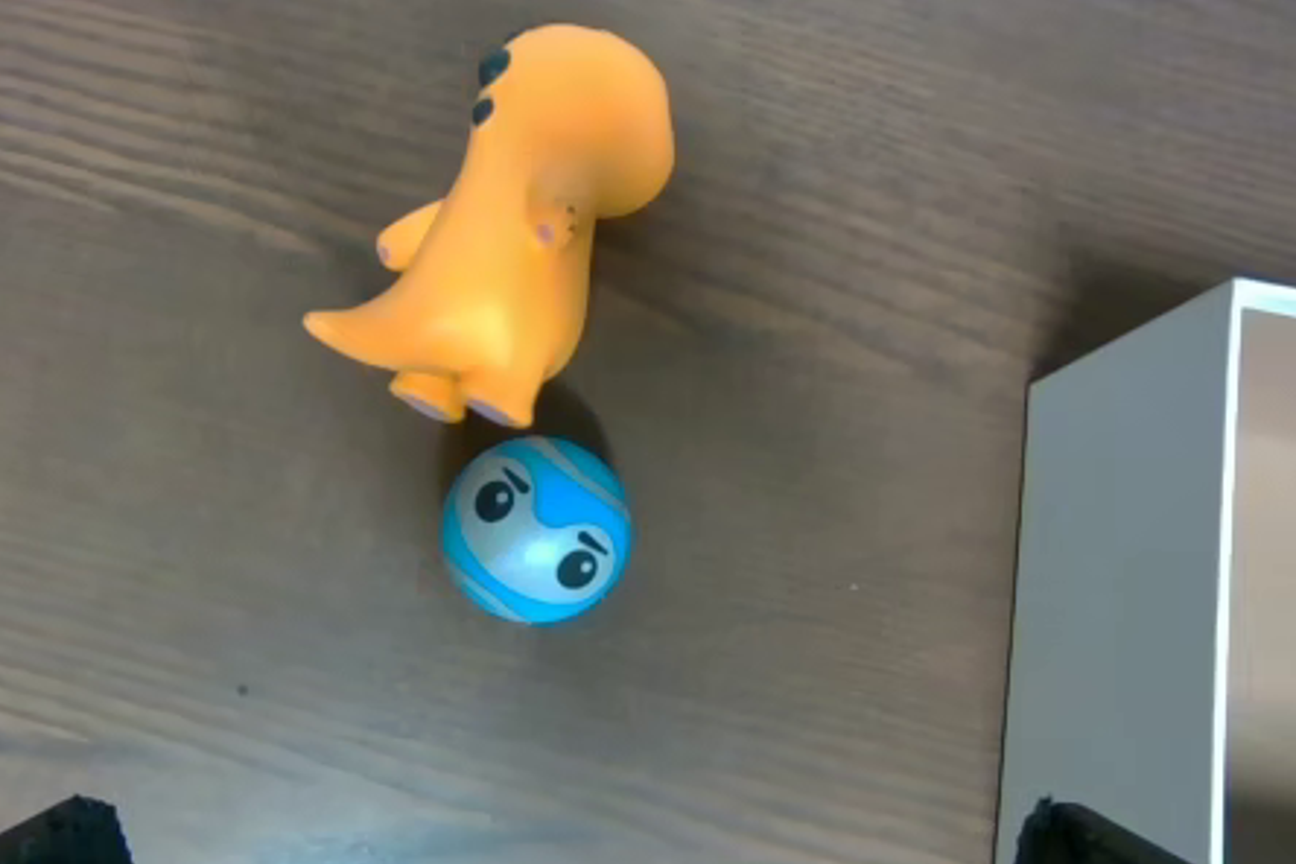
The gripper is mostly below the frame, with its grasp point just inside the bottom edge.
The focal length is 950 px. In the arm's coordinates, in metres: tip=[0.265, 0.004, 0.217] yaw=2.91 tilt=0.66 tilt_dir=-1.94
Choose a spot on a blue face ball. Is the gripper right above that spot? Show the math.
Blue face ball: at (538, 521)
Spot straight below the gripper: (482, 749)
Error right in the image: about 0.012 m
Error up in the image: about 0.066 m
Image right, in the arm's axes = (cos(yaw), sin(yaw)) = (cos(2.91), sin(2.91)) = (-0.973, 0.230)
Image up, in the arm's axes = (-sin(yaw), cos(yaw)) = (-0.230, -0.973)
Move = error right * image right + error up * image up = 0.012 * (-0.973, 0.230) + 0.066 * (-0.230, -0.973) = (-0.027, -0.061) m
Goal = tip + move = (0.265, 0.004) + (-0.027, -0.061) = (0.238, -0.057) m
Distance to move = sqrt((-0.027)^2 + (-0.061)^2) = 0.067 m
Lined up (within 0.02 m)? 0.067 >= 0.02, so no
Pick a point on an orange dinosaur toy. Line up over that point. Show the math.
Orange dinosaur toy: at (474, 325)
Spot straight below the gripper: (482, 749)
Error right in the image: about -0.007 m
Error up in the image: about 0.125 m
Image right, in the arm's axes = (cos(yaw), sin(yaw)) = (cos(2.91), sin(2.91)) = (-0.973, 0.230)
Image up, in the arm's axes = (-sin(yaw), cos(yaw)) = (-0.230, -0.973)
Move = error right * image right + error up * image up = -0.007 * (-0.973, 0.230) + 0.125 * (-0.230, -0.973) = (-0.022, -0.123) m
Goal = tip + move = (0.265, 0.004) + (-0.022, -0.123) = (0.243, -0.119) m
Distance to move = sqrt((-0.022)^2 + (-0.123)^2) = 0.125 m
Already lined up (within 0.02 m)? 0.125 >= 0.02, so no
